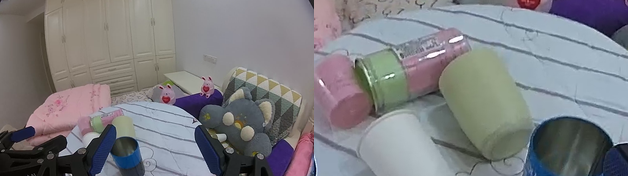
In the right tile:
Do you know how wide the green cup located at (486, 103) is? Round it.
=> 7 cm
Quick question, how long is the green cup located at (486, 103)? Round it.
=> 12 cm
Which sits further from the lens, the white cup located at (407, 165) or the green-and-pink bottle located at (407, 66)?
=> the green-and-pink bottle
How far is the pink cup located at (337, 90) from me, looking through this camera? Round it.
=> 36 cm
